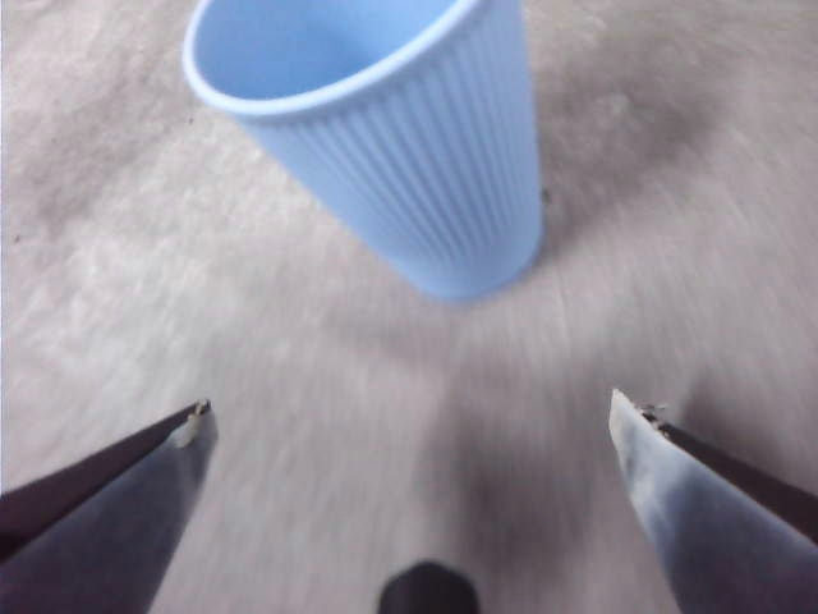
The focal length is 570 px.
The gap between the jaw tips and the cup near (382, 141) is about 6.3 centimetres.
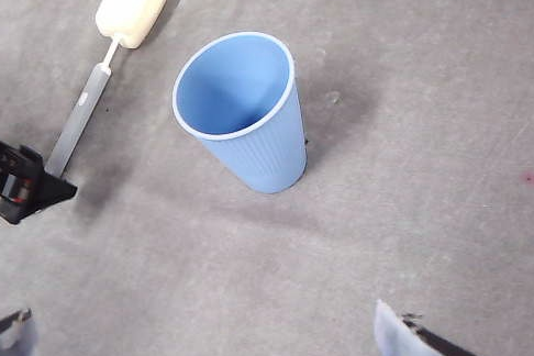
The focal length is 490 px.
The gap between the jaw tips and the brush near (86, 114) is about 42.1 centimetres.
